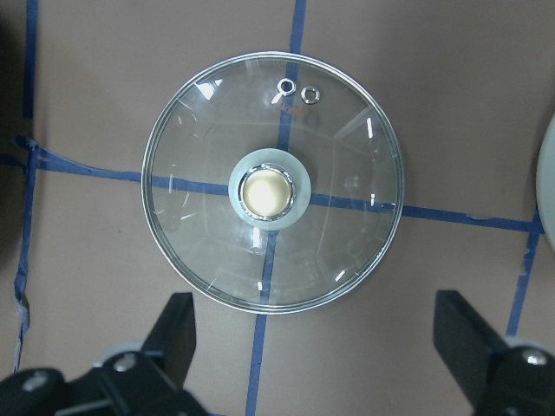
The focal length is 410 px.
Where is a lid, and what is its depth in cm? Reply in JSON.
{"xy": [272, 168], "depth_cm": 31.3}
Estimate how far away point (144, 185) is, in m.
0.373
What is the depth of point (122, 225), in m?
0.384
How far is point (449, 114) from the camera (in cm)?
35.8
